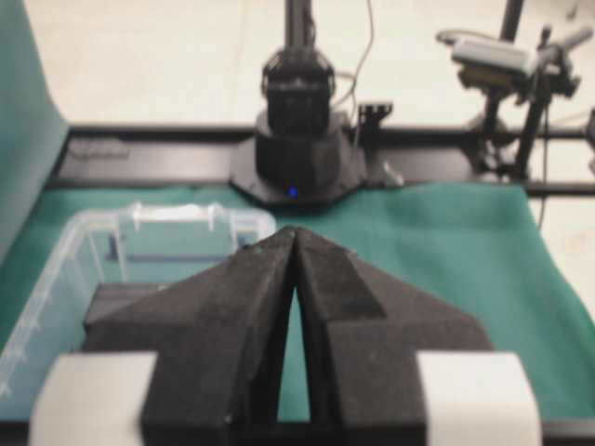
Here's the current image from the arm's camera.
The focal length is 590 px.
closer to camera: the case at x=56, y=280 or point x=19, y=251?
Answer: the case at x=56, y=280
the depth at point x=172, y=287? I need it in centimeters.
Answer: ~11 cm
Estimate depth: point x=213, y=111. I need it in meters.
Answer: ~2.22 m
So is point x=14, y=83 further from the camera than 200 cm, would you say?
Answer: no
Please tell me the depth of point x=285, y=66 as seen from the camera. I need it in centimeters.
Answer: ~78 cm
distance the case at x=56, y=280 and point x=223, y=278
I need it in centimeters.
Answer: ~42 cm
